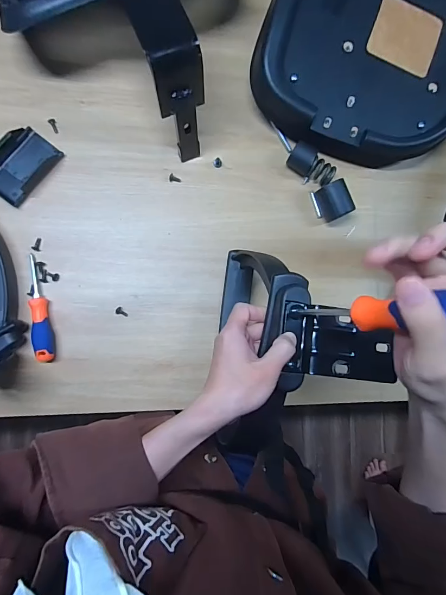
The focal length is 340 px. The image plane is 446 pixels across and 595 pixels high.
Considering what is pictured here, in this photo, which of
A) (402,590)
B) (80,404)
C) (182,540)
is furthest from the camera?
(80,404)

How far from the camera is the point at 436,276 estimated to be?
238 millimetres

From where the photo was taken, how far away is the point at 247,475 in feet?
1.319

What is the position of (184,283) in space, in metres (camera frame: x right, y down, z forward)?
(-0.071, -0.027, 0.630)

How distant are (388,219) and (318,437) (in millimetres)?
1080

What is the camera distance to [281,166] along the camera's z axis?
0.669 m

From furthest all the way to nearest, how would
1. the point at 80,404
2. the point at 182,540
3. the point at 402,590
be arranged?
the point at 80,404 > the point at 402,590 > the point at 182,540

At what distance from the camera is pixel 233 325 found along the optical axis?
348 mm

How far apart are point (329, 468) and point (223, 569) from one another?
1413 millimetres

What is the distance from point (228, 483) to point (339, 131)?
60.8 centimetres

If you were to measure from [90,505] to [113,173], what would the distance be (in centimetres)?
53.1

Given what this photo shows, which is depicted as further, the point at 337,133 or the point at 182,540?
the point at 337,133

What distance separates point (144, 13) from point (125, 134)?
20.5 centimetres

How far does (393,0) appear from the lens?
2.096 feet

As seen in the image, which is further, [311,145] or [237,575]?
[311,145]

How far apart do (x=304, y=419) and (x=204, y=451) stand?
1.133 meters

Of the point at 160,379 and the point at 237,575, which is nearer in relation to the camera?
the point at 237,575

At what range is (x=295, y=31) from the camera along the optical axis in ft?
1.974

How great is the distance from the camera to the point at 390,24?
63.6 centimetres

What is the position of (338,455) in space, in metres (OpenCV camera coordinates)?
(0.497, 0.682, 1.462)

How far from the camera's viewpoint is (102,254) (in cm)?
61.5

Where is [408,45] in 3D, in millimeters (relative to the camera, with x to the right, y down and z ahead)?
(348, -472, 636)

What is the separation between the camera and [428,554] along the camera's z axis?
0.276 metres
